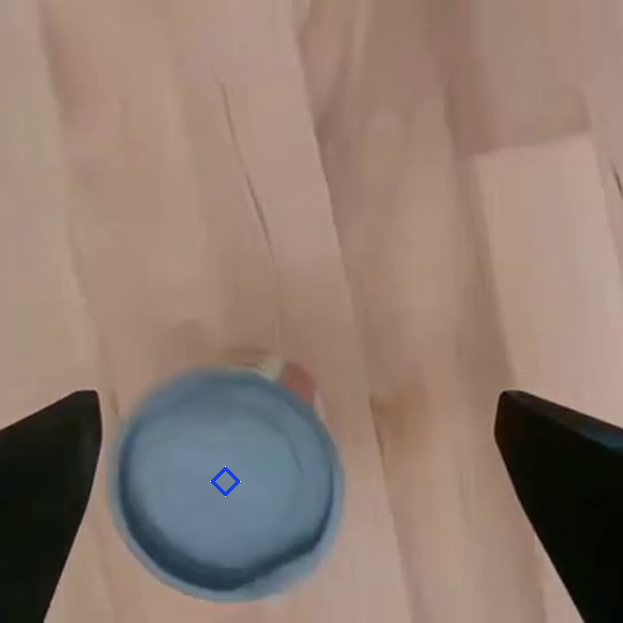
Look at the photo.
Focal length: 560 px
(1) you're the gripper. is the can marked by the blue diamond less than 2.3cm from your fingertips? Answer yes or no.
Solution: no
